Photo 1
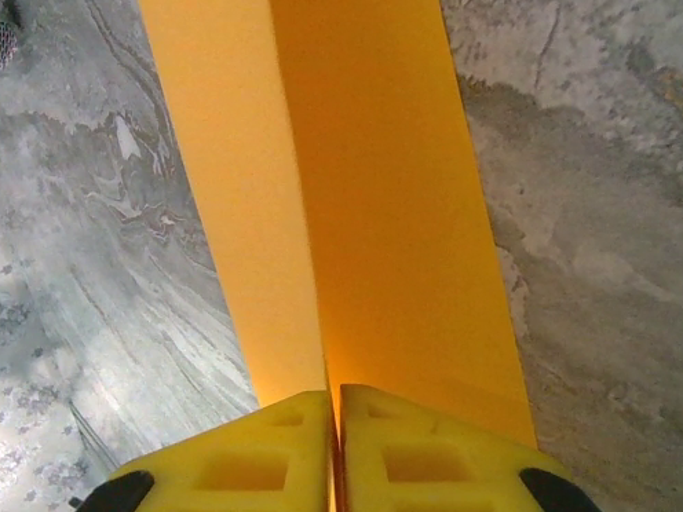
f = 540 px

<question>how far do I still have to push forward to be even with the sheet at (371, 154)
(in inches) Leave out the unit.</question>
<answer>0.7</answer>
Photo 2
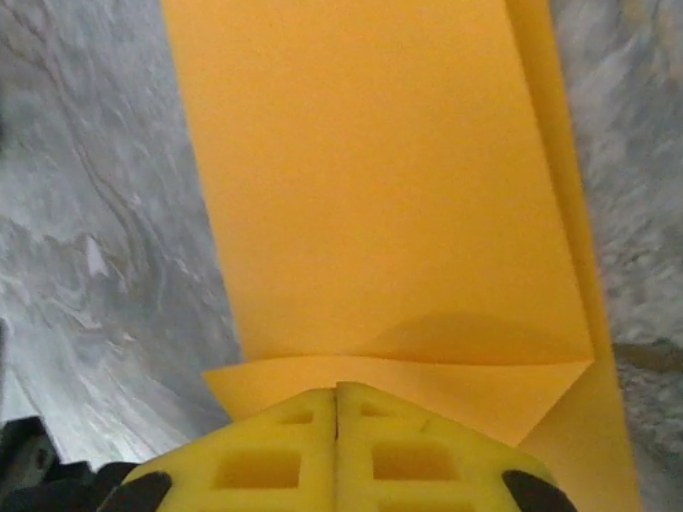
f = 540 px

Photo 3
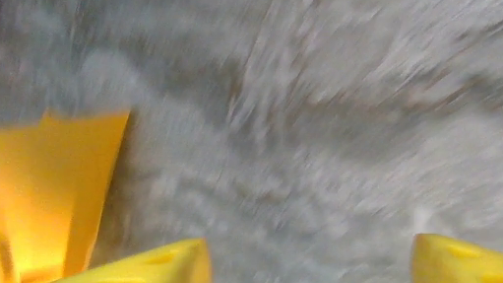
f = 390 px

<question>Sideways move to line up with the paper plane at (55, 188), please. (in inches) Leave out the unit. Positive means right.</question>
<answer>-6.6</answer>
